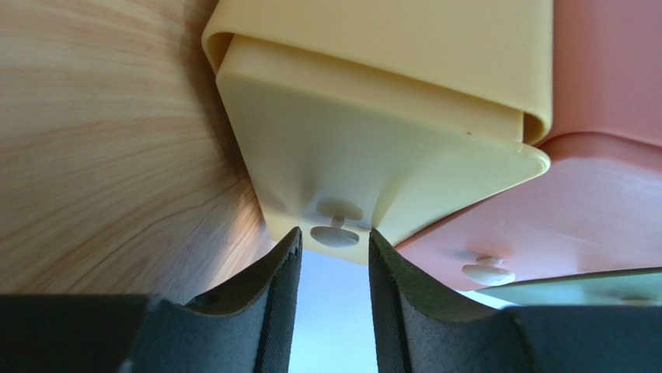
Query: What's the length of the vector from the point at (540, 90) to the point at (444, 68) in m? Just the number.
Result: 0.019
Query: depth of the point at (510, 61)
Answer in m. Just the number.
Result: 0.063
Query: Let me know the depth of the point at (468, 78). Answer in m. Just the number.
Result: 0.061
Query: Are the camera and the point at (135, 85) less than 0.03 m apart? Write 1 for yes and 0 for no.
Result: 0
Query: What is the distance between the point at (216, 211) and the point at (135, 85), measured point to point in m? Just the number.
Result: 0.065
